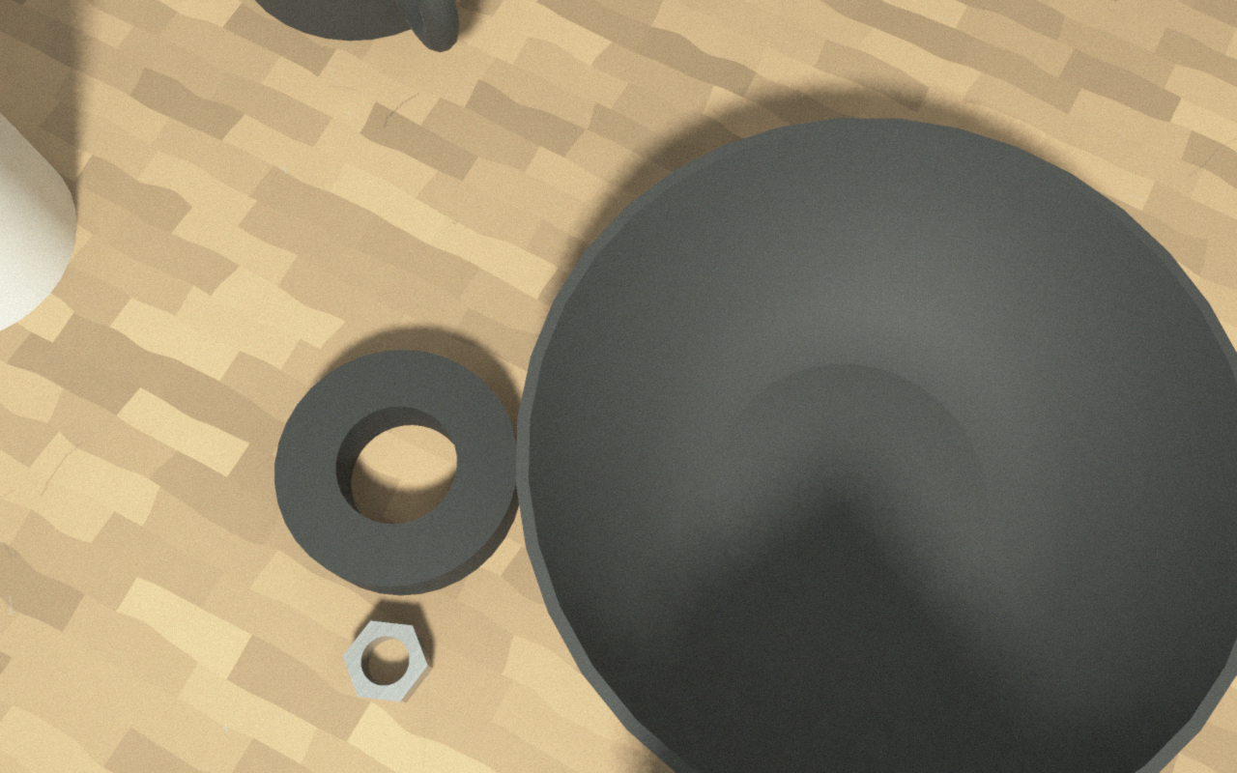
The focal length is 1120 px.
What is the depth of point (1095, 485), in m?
0.30
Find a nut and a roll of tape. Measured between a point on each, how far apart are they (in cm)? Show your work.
Nut: pixel (364, 650), depth ≈ 29.3 cm
Roll of tape: pixel (367, 414), depth ≈ 30.1 cm
Offset across the image ≈ 6.2 cm
Depth offset = 30.1 - 29.3 = 0.8 cm
Distance = √(offset across the image² + depth offset²) = √(6.2² + 0.8²) = 6.3 cm
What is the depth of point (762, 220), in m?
0.31
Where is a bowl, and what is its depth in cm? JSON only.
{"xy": [886, 465], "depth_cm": 31.4}
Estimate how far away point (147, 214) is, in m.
0.34
